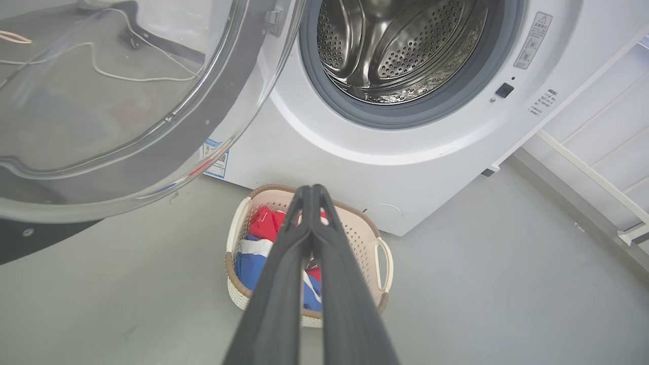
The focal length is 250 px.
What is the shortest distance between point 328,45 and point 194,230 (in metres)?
0.633

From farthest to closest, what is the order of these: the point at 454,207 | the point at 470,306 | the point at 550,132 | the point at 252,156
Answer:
1. the point at 550,132
2. the point at 454,207
3. the point at 470,306
4. the point at 252,156

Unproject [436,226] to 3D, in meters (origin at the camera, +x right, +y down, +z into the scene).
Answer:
(0.406, 0.182, 0.887)

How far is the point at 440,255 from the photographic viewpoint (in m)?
0.798

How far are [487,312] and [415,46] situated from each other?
0.828m

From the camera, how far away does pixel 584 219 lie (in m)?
1.397

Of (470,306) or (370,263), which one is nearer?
(370,263)

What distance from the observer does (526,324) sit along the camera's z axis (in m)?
0.729

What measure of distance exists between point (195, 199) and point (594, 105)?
212.9cm

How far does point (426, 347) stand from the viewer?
22.67 inches

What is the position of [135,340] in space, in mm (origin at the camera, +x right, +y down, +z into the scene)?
(-309, 272, 393)

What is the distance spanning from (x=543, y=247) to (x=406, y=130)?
41.18 inches

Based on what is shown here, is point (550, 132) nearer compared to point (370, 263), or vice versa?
point (370, 263)

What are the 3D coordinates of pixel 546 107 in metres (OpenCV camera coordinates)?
(0.398, -0.122, 0.426)

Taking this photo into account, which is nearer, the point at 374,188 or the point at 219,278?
the point at 219,278

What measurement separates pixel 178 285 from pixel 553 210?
5.925 ft

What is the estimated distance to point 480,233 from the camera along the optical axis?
3.120 feet

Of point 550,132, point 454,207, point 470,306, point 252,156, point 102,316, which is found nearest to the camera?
point 102,316

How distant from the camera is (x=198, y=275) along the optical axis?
49.4 cm

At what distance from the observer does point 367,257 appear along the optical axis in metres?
0.543

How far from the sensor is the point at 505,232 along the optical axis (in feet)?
3.363

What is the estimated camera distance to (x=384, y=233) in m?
0.764

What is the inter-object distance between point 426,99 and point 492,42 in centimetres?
13.9
